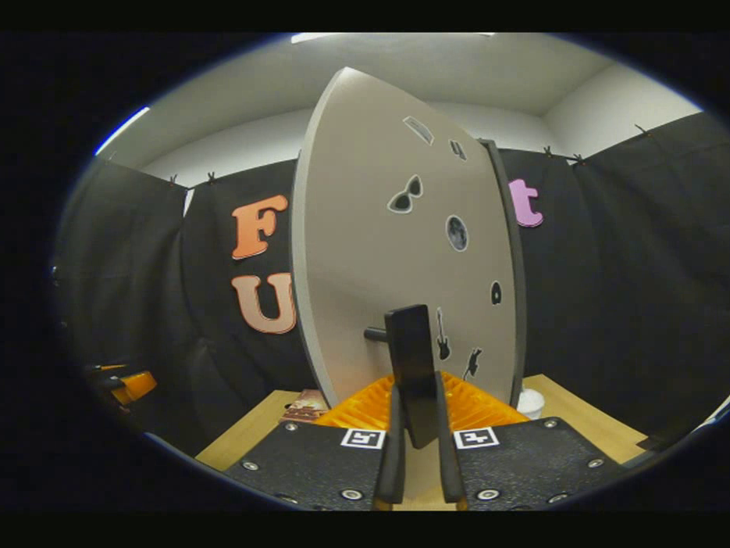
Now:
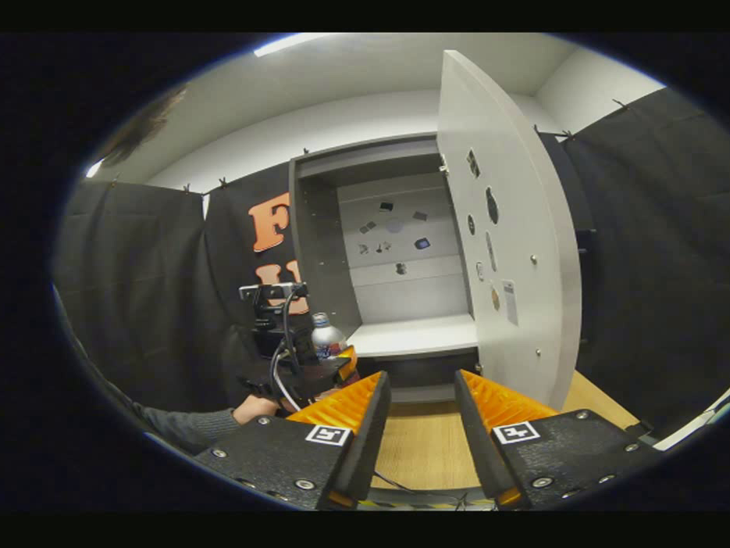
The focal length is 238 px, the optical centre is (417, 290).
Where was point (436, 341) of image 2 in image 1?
hidden
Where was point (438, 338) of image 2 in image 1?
hidden
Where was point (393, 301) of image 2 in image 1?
hidden
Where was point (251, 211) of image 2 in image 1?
[236, 212]
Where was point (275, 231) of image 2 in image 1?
[258, 238]
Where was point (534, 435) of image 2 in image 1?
on the gripper
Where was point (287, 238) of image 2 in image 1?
[276, 245]
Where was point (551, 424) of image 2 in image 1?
on the gripper
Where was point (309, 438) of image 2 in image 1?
on the gripper
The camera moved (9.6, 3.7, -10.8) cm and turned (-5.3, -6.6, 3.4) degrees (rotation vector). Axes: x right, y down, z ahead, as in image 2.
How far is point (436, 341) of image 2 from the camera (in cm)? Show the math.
Same point in image 1: hidden, so can't triangulate
Depth ≈ 64.0 cm
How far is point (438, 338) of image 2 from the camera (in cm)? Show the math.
Same point in image 1: hidden, so can't triangulate
Depth ≈ 65.8 cm
